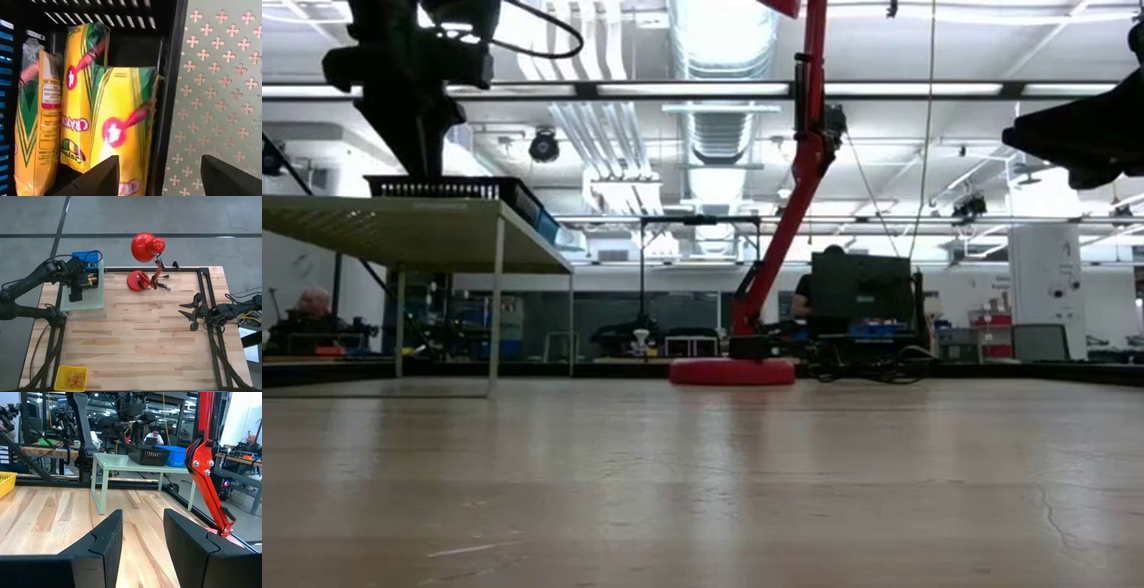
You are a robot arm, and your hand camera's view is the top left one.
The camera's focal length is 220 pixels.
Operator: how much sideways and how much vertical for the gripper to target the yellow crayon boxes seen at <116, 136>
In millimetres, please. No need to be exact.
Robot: left by 23 and up by 11
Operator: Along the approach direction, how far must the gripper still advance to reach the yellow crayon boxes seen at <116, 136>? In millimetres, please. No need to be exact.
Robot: 8
